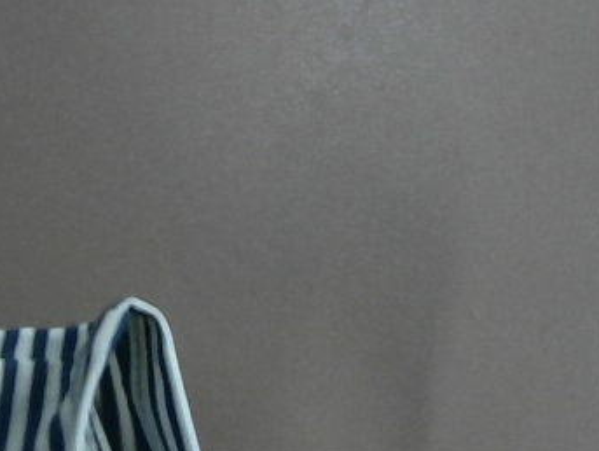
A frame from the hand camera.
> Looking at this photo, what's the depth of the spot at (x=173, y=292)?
18.1 cm
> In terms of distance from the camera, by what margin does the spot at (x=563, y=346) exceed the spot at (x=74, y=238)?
3.8 cm
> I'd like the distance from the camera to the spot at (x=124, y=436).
16.6 cm
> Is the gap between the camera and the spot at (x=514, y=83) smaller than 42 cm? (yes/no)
Yes
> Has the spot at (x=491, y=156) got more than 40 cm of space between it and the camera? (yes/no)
No
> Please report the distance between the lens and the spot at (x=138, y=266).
17.9 cm
